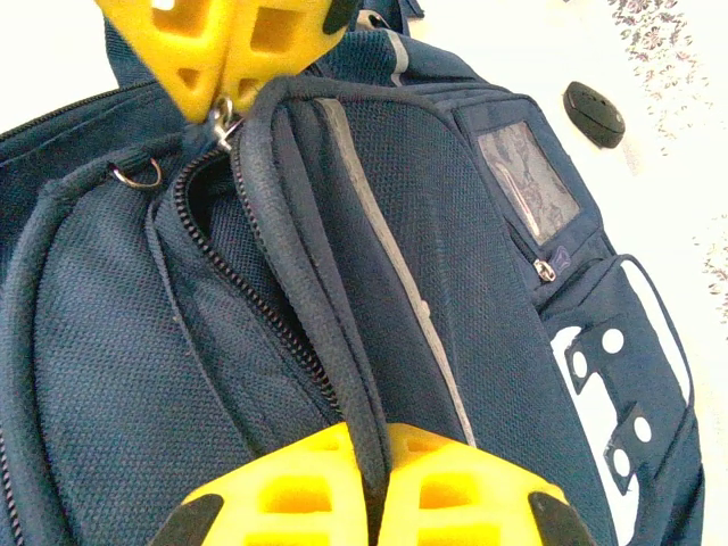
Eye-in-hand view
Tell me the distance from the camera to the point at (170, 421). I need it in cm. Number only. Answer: 8.6
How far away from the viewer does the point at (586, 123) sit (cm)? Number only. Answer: 51.1
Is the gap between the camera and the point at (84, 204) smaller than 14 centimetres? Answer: yes
